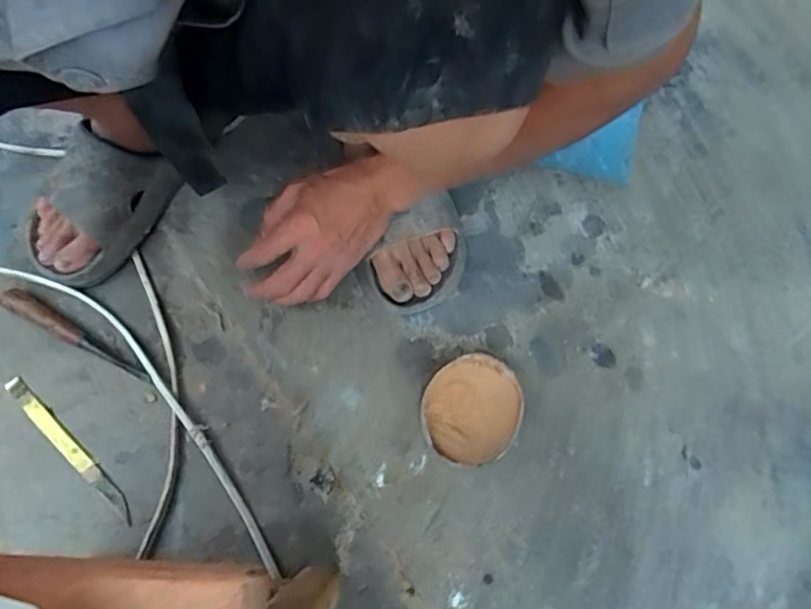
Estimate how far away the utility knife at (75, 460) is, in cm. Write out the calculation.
Opposite edges: (7, 381), (131, 520)
Real size across the line of sight ≈ 17.4 cm
Size in the image = √((131 − 7)² + (520 − 381)²) = 186 px
Focal length ≈ 570 px
Depth = focal length × real size / size in the image = 570 × 17.4 / 186 = 53.3 cm
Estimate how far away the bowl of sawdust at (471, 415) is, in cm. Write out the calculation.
Opposite edges: (473, 352), (473, 466)
Real size across the line of sight ≈ 10.6 cm
Size in the image = 466 − 352 = 114 px
Depth = focal length × real size / size in the image = 570 × 10.6 / 114 = 53.0 cm
